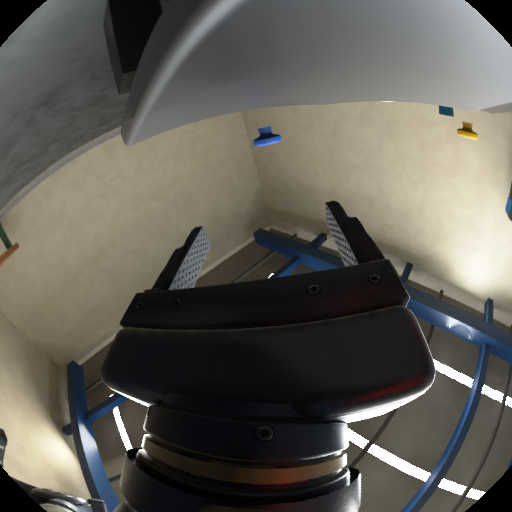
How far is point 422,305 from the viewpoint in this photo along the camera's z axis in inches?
102.13

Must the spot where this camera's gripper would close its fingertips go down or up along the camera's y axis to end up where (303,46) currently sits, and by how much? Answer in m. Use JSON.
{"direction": "up", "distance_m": 0.043}

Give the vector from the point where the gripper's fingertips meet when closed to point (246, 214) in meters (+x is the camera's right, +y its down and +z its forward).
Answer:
(-0.311, -1.304, 6.126)

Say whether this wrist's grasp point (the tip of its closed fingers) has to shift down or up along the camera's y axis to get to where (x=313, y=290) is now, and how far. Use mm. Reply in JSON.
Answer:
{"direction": "down", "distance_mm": 36}

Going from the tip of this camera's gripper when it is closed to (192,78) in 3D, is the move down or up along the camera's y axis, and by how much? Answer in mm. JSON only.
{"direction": "up", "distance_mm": 40}

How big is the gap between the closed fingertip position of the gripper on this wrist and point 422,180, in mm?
4042

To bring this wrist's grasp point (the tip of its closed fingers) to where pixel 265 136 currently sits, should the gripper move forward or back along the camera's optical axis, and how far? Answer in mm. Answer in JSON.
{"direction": "forward", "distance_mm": 80}

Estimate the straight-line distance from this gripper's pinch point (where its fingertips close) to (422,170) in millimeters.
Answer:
3998

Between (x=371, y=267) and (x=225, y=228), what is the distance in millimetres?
6020

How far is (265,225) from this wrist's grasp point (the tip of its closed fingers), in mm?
6914

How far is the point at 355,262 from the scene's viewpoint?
0.085 meters

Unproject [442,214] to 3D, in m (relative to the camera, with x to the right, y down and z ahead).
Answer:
(3.455, -0.769, 2.482)

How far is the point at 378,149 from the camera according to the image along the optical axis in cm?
288.7

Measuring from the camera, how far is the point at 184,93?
6.5cm

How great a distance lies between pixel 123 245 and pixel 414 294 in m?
6.343

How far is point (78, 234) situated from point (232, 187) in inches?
172.33

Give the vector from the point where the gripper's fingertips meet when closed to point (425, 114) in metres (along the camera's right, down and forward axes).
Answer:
(2.737, -2.265, 1.626)

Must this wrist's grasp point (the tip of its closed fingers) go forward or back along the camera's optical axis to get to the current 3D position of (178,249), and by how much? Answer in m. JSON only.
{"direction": "back", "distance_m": 0.020}

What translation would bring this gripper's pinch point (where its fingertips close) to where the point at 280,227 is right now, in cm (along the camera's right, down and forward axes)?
(83.6, -95.5, 661.1)

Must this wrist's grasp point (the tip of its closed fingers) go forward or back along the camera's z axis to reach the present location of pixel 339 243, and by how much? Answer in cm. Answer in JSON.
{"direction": "back", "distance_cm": 4.0}
